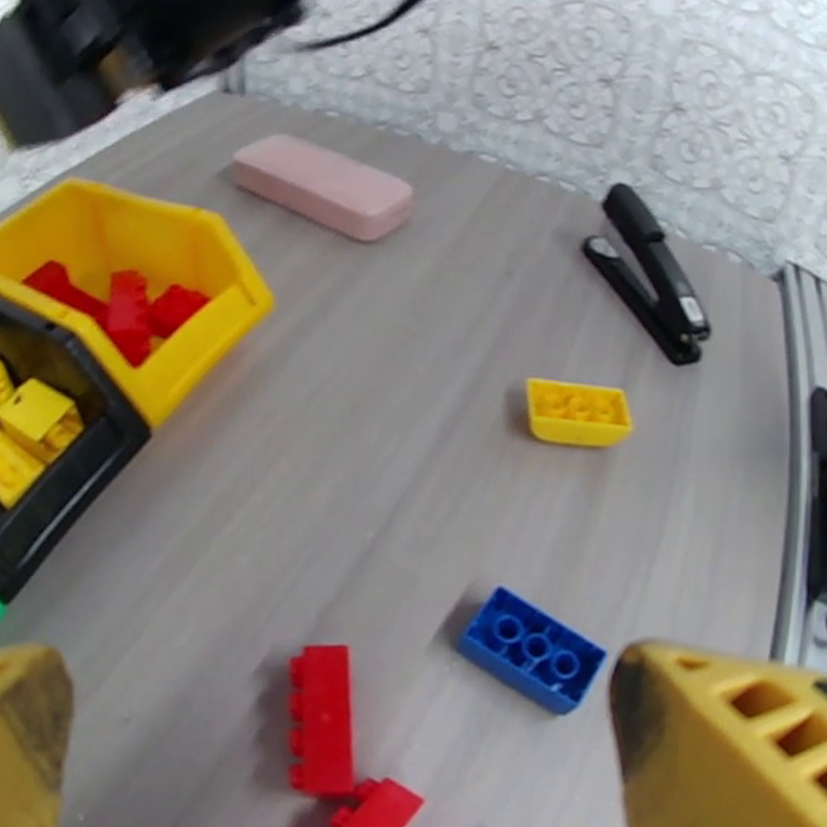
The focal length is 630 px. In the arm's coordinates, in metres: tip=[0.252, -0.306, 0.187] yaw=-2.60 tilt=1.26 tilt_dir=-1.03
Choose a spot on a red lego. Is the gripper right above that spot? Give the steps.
Red lego: pixel (321, 700)
Spot straight below the gripper: (322, 806)
Gap right in the image ~ 0.000 m
Gap up in the image ~ 0.042 m
Image right, in the arm's axes = (cos(yaw), sin(yaw)) = (cos(-2.60), sin(-2.60)) = (-0.857, -0.516)
Image up, in the arm's axes = (-sin(yaw), cos(yaw)) = (0.516, -0.857)
Move = gap right * image right + gap up * image up = 0.000 * (-0.857, -0.516) + 0.042 * (0.516, -0.857) = (0.022, -0.036) m
New position = tip + move = (0.252, -0.306) + (0.022, -0.036) = (0.274, -0.342) m
Length of the move = sqrt(0.022**2 + (-0.036)**2) = 0.042 m
Lined up (within 0.02 m)? 0.042 >= 0.02, so no
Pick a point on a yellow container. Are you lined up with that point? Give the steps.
Yellow container: pixel (98, 229)
Spot straight below the gripper: (322, 806)
Gap right in the image ~ -0.163 m
Gap up in the image ~ 0.343 m
Image right, in the arm's axes = (cos(yaw), sin(yaw)) = (cos(-2.60), sin(-2.60)) = (-0.857, -0.516)
Image up, in the arm's axes = (-sin(yaw), cos(yaw)) = (0.516, -0.857)
Move = gap right * image right + gap up * image up = -0.163 * (-0.857, -0.516) + 0.343 * (0.516, -0.857) = (0.317, -0.210) m
New position = tip + move = (0.252, -0.306) + (0.317, -0.210) = (0.569, -0.516) m
Length of the move = sqrt(0.317**2 + (-0.210)**2) = 0.380 m
Lined up (within 0.02 m)? 0.380 >= 0.02, so no
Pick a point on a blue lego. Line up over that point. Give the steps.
Blue lego: pixel (518, 643)
Spot straight below the gripper: (322, 806)
Gap right in the image ~ 0.088 m
Gap up in the image ~ 0.069 m
Image right, in the arm's axes = (cos(yaw), sin(yaw)) = (cos(-2.60), sin(-2.60)) = (-0.857, -0.516)
Image up, in the arm's axes = (-sin(yaw), cos(yaw)) = (0.516, -0.857)
Move = gap right * image right + gap up * image up = 0.088 * (-0.857, -0.516) + 0.069 * (0.516, -0.857) = (-0.040, -0.105) m
New position = tip + move = (0.252, -0.306) + (-0.040, -0.105) = (0.212, -0.411) m
Length of the move = sqrt((-0.040)**2 + (-0.105)**2) = 0.112 m
Lined up already (within 0.02 m)? 0.112 >= 0.02, so no
